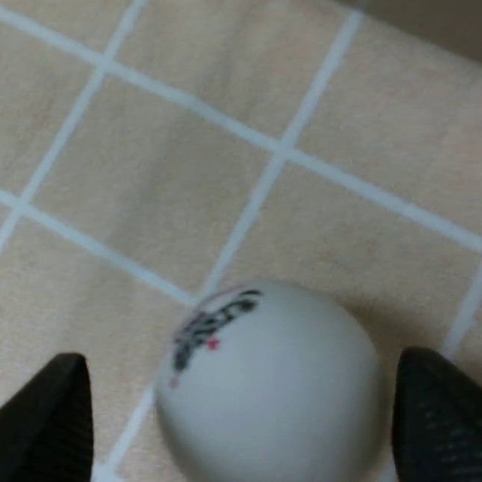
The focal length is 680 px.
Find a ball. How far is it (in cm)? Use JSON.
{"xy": [271, 411], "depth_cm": 10.0}
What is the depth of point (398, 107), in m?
0.147
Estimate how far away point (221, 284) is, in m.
0.143
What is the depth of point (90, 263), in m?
0.149
